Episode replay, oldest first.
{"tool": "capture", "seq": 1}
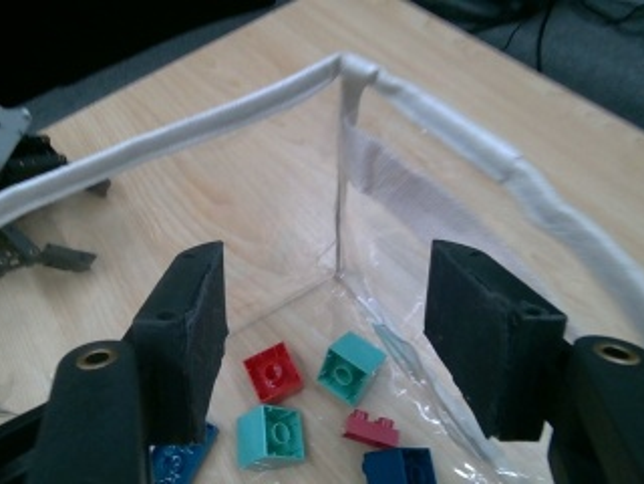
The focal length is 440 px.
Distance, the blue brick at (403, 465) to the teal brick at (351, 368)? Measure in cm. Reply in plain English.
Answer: Somewhere around 6.4 centimetres.
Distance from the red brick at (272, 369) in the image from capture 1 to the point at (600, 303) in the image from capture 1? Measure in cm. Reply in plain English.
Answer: Approximately 24.6 centimetres.
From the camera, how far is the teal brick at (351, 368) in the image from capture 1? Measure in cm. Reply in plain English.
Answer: The camera is 29.0 centimetres from the teal brick at (351, 368) in the image from capture 1.
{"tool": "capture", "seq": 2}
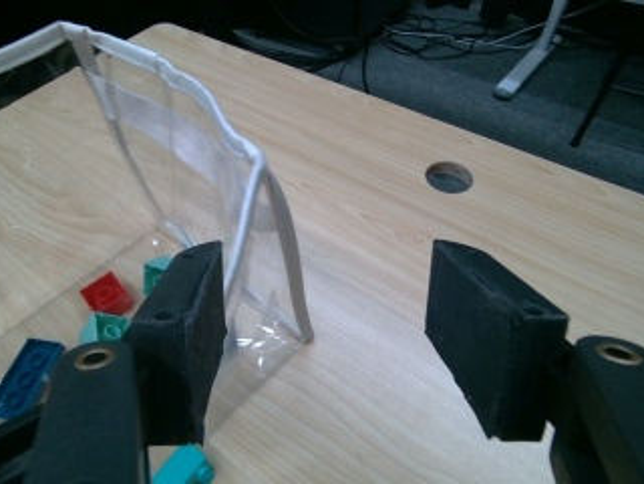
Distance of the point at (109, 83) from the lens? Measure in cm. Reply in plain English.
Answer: About 28.5 centimetres.
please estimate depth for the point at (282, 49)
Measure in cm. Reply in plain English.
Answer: It's about 181.6 centimetres away.
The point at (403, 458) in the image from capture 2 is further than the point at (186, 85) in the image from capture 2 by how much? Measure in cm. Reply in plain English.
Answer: 7.1 centimetres, approximately.
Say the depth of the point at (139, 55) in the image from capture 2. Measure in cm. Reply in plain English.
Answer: Its depth is about 24.8 centimetres.
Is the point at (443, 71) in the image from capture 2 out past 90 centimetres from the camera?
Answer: yes
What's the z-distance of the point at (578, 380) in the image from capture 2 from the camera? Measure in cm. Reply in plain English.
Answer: Roughly 6.7 centimetres from the viewpoint.
